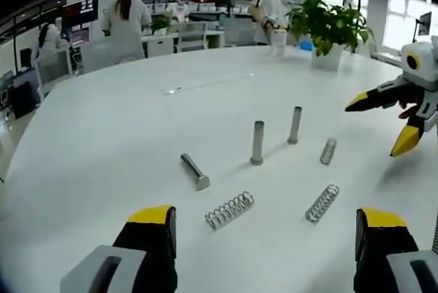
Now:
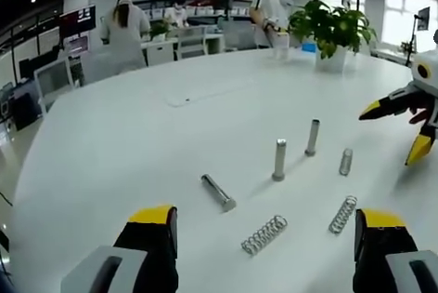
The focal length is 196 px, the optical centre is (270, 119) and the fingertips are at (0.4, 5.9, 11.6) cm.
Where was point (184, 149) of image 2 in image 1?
[170, 132]
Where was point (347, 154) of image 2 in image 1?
[331, 144]
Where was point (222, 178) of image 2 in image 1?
[201, 159]
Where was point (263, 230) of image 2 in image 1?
[229, 204]
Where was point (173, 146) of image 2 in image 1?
[160, 129]
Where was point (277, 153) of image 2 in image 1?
[255, 135]
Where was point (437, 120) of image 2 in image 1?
[426, 111]
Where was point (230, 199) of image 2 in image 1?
[204, 177]
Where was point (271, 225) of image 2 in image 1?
[238, 201]
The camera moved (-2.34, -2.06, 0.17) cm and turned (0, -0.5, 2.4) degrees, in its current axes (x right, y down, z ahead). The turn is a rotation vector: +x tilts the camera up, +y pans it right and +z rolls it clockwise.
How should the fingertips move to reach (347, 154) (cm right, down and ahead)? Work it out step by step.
Same point in image 1: (331, 144)
Lens distortion: too large to triangulate
Depth by eye ≈ 28.7 cm
Right of the camera ≈ 12.0 cm
Down from the camera ≈ 5.6 cm
From the fingertips = (right, down, depth) - fingertips = (12.0, 5.6, 28.7) - (0.4, 5.9, 11.6) = (11.6, -0.3, 17.1) cm
If I closed now, would that point be between the fingertips? no
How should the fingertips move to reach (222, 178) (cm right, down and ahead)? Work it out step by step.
Same point in image 1: (201, 159)
Lens distortion: too large to triangulate
Depth by eye ≈ 24.4 cm
Right of the camera ≈ -6.3 cm
Down from the camera ≈ 7.8 cm
From the fingertips = (right, down, depth) - fingertips = (-6.3, 7.8, 24.4) - (0.4, 5.9, 11.6) = (-6.7, 1.9, 12.8) cm
If I closed now, would that point be between the fingertips? no
